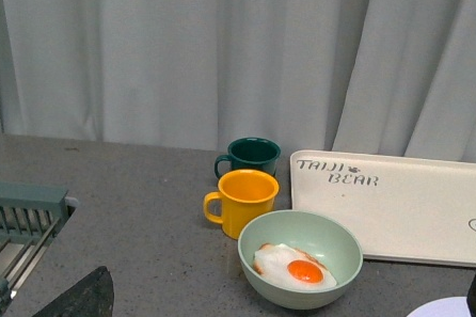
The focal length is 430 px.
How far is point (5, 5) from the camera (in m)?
0.639
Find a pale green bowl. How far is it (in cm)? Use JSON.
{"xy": [314, 233], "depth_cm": 51.5}
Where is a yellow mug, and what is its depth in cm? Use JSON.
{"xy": [247, 192], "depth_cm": 57.5}
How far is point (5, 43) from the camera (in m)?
0.707
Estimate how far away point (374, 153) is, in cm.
75.0
